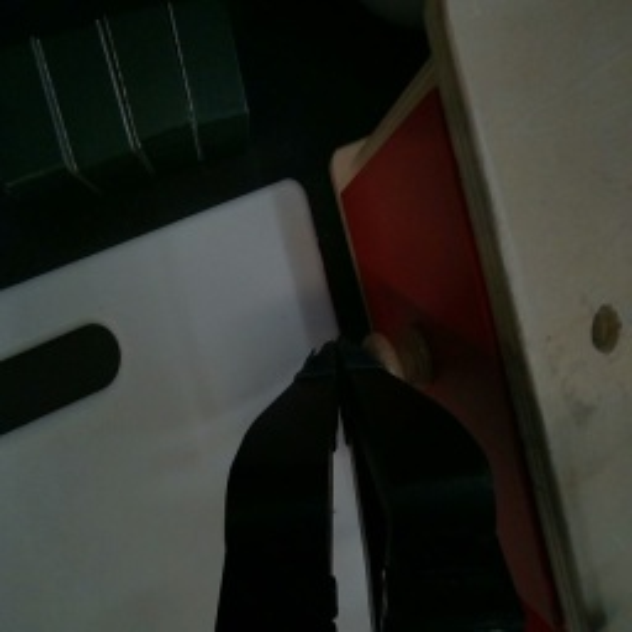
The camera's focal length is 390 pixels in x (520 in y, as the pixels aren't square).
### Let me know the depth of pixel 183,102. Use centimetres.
13.9 centimetres

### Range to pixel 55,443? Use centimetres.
15.5 centimetres

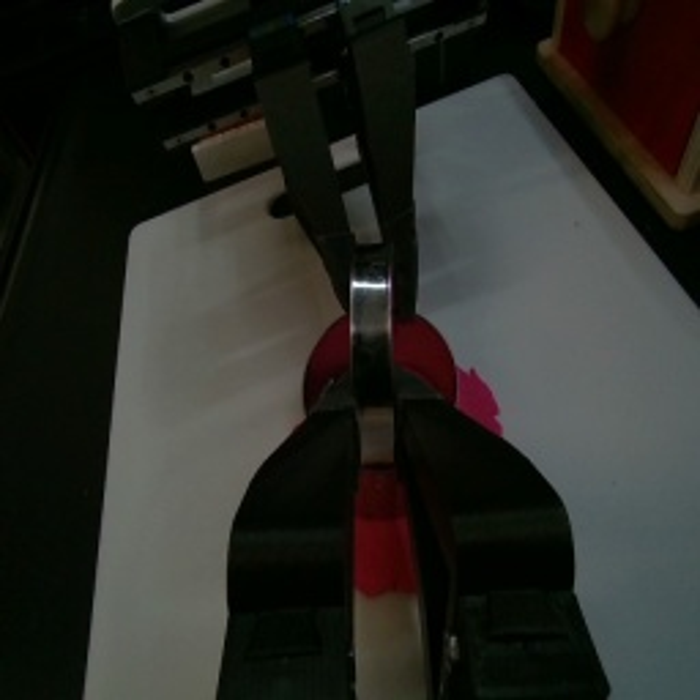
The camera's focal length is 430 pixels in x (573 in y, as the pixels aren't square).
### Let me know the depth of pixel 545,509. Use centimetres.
7.3 centimetres

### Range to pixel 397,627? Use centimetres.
14.3 centimetres

